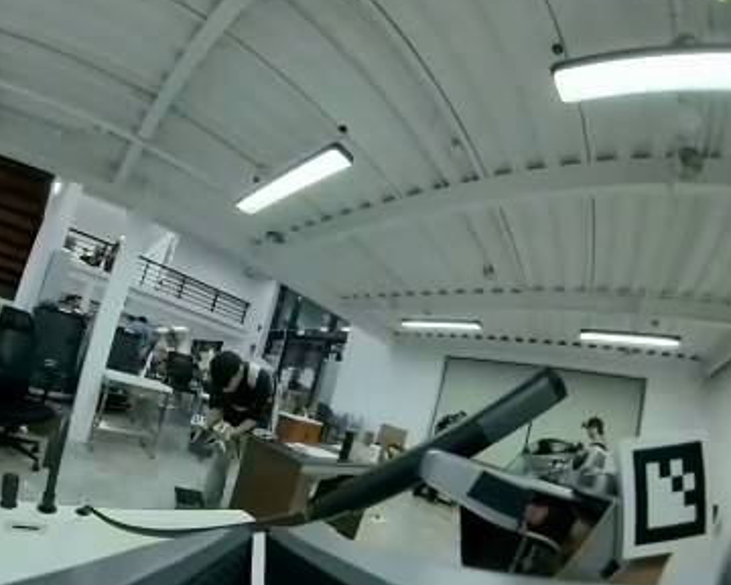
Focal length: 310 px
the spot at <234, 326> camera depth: 5.6m
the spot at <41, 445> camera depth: 1.4m
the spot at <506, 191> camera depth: 2.3m
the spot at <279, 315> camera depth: 5.7m
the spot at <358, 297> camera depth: 5.2m
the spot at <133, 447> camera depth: 2.3m
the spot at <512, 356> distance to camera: 5.4m
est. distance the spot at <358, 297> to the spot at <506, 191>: 3.2m
